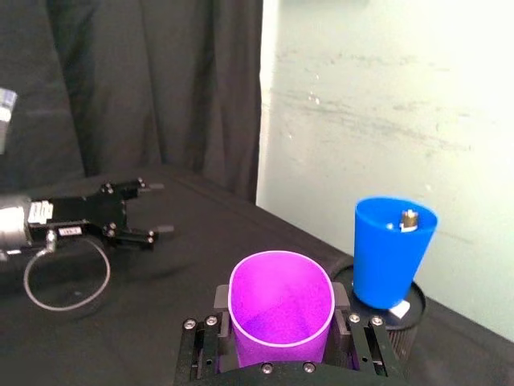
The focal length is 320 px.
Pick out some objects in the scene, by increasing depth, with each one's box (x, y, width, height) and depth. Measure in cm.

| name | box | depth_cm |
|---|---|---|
| blue plastic cup | [353, 197, 85, 113] | 24.0 |
| black round container | [334, 265, 92, 99] | 25.3 |
| black curtain | [0, 0, 263, 200] | 72.8 |

